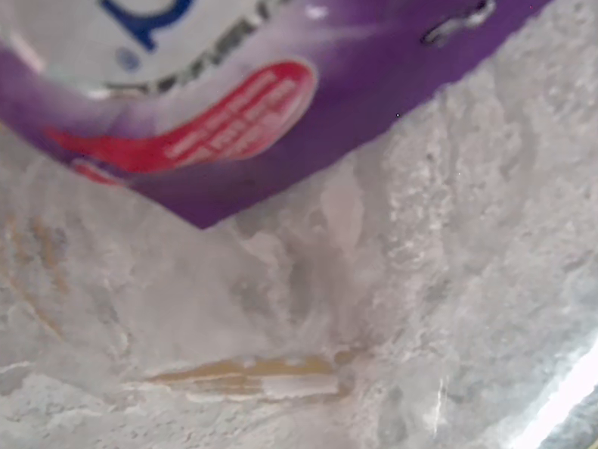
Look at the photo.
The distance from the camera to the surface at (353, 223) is 4.1 inches.
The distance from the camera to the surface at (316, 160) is 3.8 inches.
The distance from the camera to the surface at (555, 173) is 3.6 inches.
